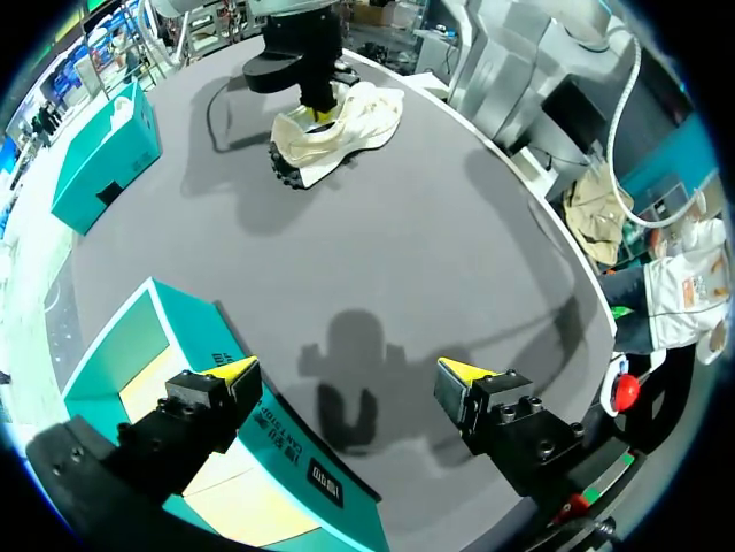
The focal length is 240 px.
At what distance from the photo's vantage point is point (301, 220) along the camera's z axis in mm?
343

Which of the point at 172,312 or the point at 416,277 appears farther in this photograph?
the point at 416,277

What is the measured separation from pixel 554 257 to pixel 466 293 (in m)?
0.25

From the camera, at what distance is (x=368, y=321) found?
0.31 meters

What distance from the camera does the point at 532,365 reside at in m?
0.31

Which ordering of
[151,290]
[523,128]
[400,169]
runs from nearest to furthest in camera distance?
1. [151,290]
2. [400,169]
3. [523,128]

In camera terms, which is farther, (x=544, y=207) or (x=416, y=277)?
(x=544, y=207)

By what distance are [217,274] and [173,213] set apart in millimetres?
165

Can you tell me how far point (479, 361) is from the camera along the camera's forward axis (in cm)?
30.9

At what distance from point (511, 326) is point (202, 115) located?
785mm

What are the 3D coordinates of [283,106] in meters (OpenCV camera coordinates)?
(-0.168, -0.368, 0.418)

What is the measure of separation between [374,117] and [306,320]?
1.103 feet

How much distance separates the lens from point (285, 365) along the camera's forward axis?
0.29 meters

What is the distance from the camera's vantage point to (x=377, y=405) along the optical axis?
282 millimetres

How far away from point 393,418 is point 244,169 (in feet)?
1.49

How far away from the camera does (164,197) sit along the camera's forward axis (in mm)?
334

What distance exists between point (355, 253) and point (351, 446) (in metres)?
0.27

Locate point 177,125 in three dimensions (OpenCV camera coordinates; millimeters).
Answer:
(-457, -374, 390)

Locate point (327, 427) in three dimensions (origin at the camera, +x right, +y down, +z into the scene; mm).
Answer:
(-41, 195, 268)

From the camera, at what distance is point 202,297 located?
29.7 cm

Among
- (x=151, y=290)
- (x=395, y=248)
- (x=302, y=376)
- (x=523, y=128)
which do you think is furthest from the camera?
(x=523, y=128)

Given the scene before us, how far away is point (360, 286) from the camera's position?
1.062 feet

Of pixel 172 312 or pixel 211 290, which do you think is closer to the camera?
pixel 172 312
